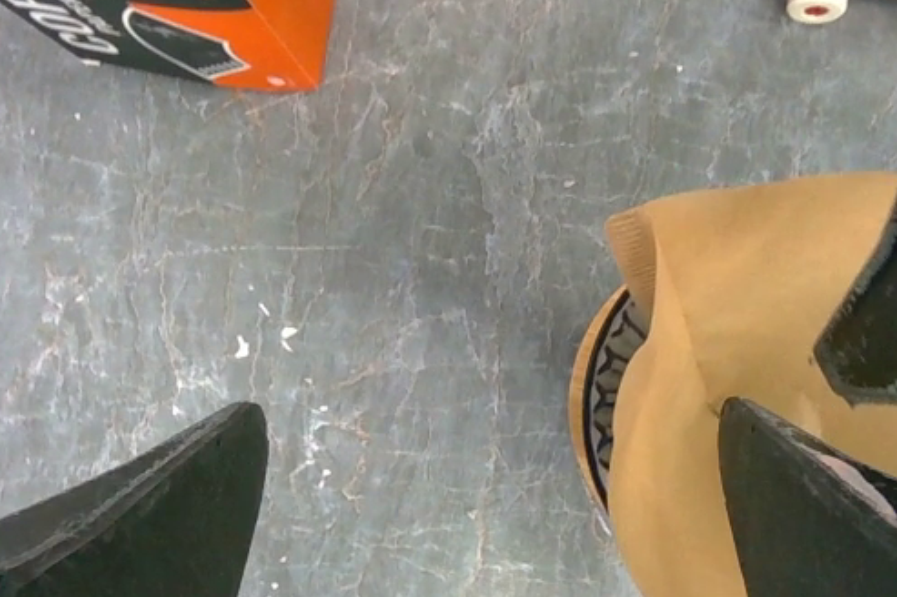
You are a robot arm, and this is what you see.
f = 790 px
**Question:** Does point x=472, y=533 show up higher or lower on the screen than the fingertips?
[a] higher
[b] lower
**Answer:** b

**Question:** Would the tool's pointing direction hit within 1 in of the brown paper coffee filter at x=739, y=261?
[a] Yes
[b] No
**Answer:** b

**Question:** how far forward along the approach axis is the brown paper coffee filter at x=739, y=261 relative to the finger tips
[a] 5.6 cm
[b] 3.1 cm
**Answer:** b

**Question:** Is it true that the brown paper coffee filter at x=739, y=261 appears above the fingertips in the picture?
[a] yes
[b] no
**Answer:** a

